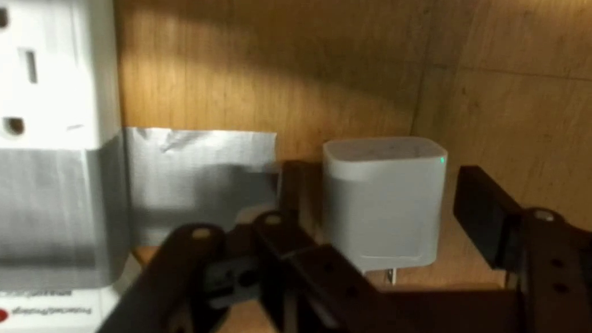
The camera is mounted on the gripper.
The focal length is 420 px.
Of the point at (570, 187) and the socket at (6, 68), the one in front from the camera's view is the socket at (6, 68).
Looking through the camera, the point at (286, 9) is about 14.8 cm away.
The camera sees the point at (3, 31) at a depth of 11.5 cm.
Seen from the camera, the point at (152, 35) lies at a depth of 14.6 cm.
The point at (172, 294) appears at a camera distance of 9.2 cm.
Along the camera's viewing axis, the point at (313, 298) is 8.5 cm out.
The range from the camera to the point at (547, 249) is 9.7 cm.
